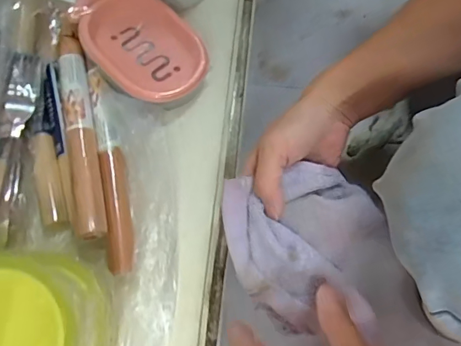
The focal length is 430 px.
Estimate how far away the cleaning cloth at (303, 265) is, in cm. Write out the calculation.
Edge pixels: (226, 245), (391, 246)
Physical size ≈ 13.3 cm
Size in the image = √((391 - 226)² + (246 - 245)²) = 165 px
Distance = focal length · physical size / size in the image = 430 · 13.3 / 165 = 34.7 cm
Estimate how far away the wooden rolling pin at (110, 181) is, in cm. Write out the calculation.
Edge pixels: (99, 70), (120, 275)
Physical size ≈ 21.0 cm
Size in the image = √((120 - 99)² + (275 - 70)²) = 206 px
Distance = focal length · physical size / size in the image = 430 · 21.0 / 206 = 43.8 cm
